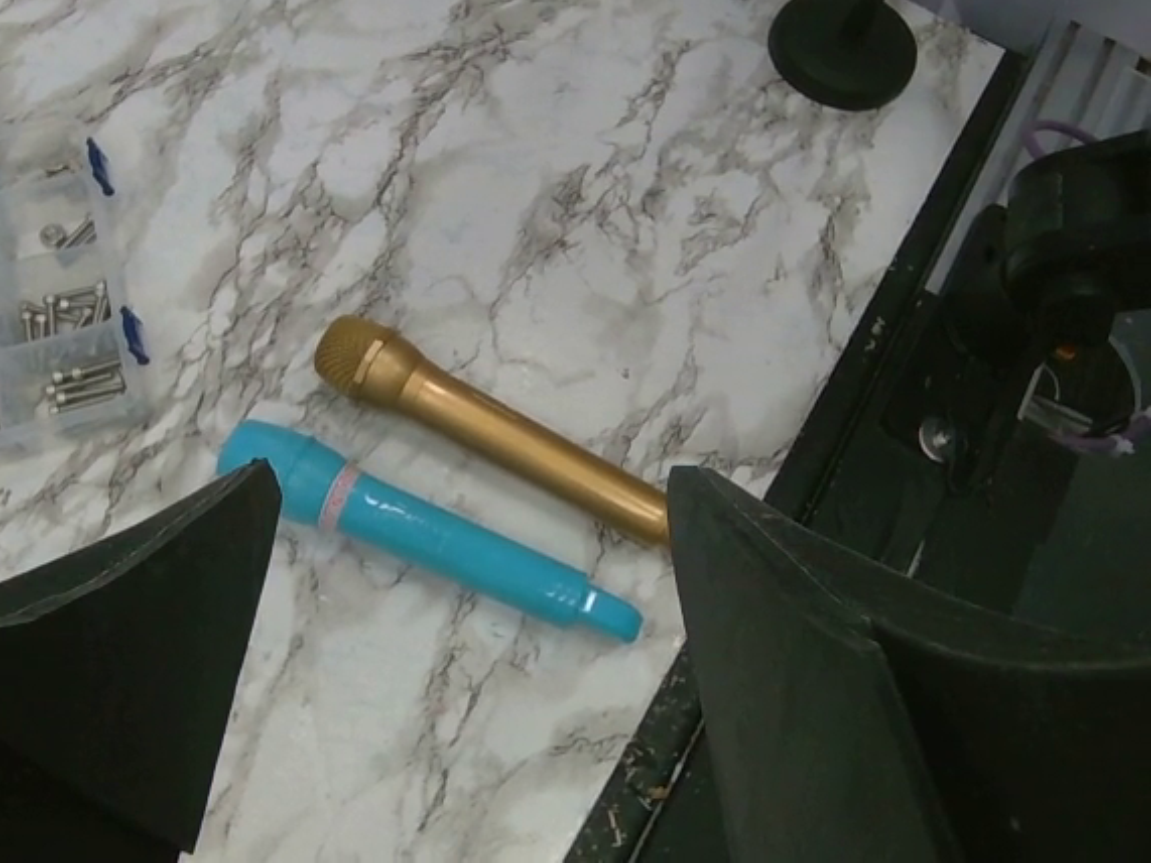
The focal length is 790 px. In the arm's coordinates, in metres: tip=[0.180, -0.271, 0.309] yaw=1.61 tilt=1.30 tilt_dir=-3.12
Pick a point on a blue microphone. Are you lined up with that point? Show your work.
Blue microphone: pixel (329, 495)
Going straight down, the gripper lands at: (460, 652)
Offset right in the picture: about -0.068 m
Offset up in the picture: about 0.072 m
Picture right, in the arm's axes = (cos(yaw), sin(yaw)) = (cos(1.61), sin(1.61)) = (-0.039, 0.999)
Picture up, in the arm's axes = (-sin(yaw), cos(yaw)) = (-0.999, -0.039)
Move = offset right * picture right + offset up * picture up = -0.068 * (-0.039, 0.999) + 0.072 * (-0.999, -0.039) = (-0.069, -0.071) m
Goal = tip + move = (0.180, -0.271) + (-0.069, -0.071) = (0.111, -0.342) m
Length of the move = sqrt((-0.069)^2 + (-0.071)^2) = 0.099 m
Lined up (within 0.02 m)? 0.099 >= 0.02, so no
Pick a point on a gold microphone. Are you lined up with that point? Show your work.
Gold microphone: pixel (365, 359)
Going straight down, the gripper lands at: (460, 652)
Offset right in the picture: about -0.054 m
Offset up in the picture: about 0.143 m
Picture right, in the arm's axes = (cos(yaw), sin(yaw)) = (cos(1.61), sin(1.61)) = (-0.039, 0.999)
Picture up, in the arm's axes = (-sin(yaw), cos(yaw)) = (-0.999, -0.039)
Move = offset right * picture right + offset up * picture up = -0.054 * (-0.039, 0.999) + 0.143 * (-0.999, -0.039) = (-0.141, -0.060) m
Goal = tip + move = (0.180, -0.271) + (-0.141, -0.060) = (0.039, -0.331) m
Length of the move = sqrt((-0.141)^2 + (-0.060)^2) = 0.153 m
Lined up (within 0.02 m)? 0.153 >= 0.02, so no
